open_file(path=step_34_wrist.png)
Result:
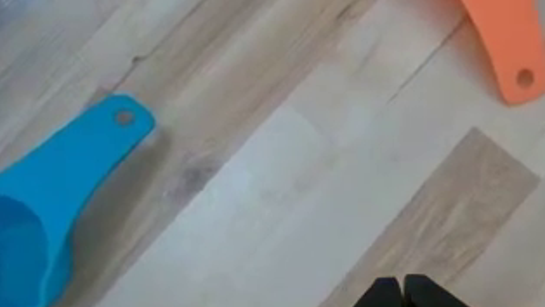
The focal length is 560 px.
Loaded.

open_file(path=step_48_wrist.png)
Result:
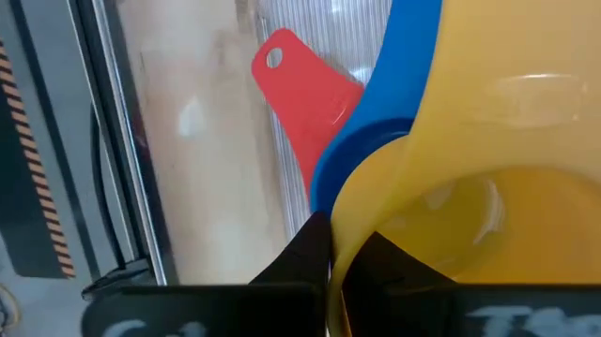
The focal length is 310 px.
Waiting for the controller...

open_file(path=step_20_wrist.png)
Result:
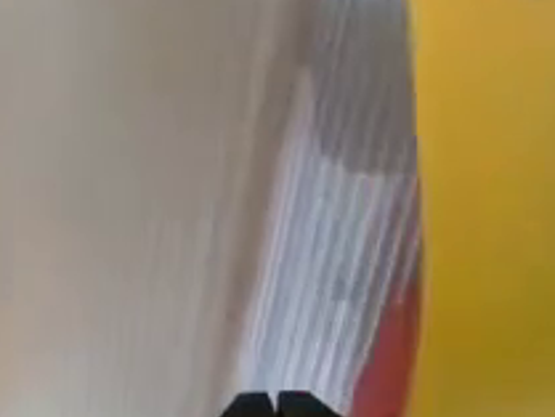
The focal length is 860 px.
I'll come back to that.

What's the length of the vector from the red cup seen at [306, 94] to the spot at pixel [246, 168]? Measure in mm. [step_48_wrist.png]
70
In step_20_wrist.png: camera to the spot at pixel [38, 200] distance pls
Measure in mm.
176
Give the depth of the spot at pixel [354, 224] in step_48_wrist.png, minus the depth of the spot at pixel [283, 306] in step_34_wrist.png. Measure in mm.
-203
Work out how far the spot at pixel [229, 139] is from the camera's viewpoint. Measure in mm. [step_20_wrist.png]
166
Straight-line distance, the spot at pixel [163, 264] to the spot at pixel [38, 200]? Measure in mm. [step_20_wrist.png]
29
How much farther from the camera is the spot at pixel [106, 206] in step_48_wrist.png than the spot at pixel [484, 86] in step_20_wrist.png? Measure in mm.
100
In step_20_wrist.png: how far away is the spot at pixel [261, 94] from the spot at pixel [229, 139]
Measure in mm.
11
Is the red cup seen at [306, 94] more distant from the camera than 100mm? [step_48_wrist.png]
yes
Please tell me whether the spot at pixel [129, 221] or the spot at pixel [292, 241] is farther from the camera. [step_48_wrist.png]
spot at pixel [129, 221]
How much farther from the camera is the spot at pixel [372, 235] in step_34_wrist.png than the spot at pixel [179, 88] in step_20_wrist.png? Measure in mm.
122
